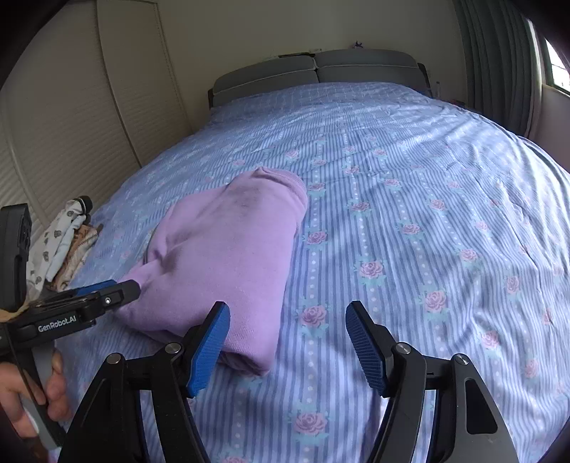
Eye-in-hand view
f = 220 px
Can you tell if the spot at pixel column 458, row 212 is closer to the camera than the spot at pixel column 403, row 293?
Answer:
nope
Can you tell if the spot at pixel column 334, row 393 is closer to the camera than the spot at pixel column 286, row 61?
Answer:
yep
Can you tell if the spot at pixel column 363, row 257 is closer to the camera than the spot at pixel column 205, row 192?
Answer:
yep
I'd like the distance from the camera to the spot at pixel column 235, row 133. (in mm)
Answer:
662 millimeters
